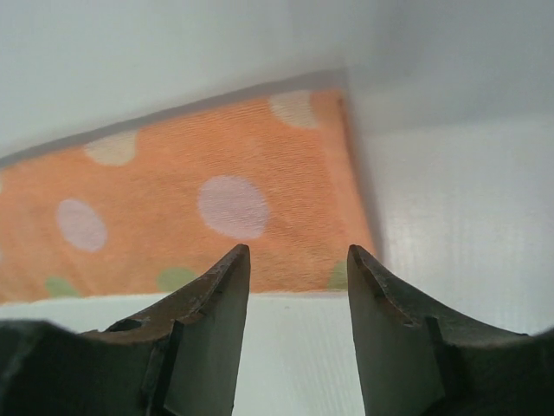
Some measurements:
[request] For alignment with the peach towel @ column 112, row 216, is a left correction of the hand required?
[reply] Yes
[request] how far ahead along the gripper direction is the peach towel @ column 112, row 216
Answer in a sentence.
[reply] The forward distance from the fingertips along the gripper's pointing direction to the peach towel @ column 112, row 216 is 81 millimeters.
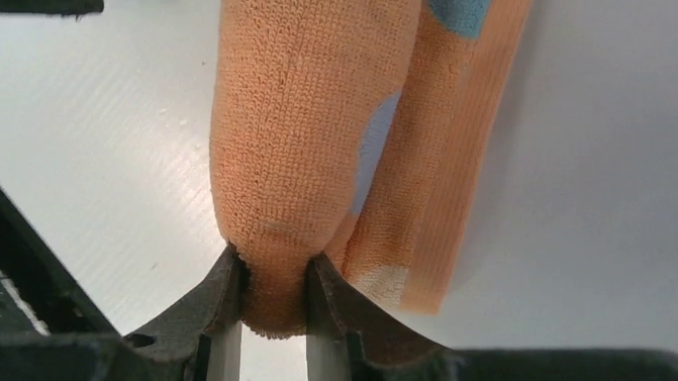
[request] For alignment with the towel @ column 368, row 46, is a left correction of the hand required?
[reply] No
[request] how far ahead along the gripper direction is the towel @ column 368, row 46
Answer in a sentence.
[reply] The forward distance from the fingertips along the gripper's pointing direction to the towel @ column 368, row 46 is 21 millimeters.
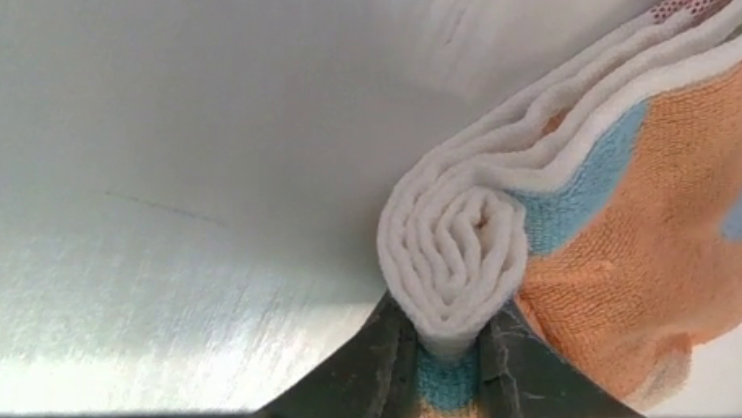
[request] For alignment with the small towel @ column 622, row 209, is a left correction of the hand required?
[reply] No
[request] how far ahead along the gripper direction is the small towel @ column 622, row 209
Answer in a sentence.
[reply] The forward distance from the fingertips along the gripper's pointing direction to the small towel @ column 622, row 209 is 20 millimeters.
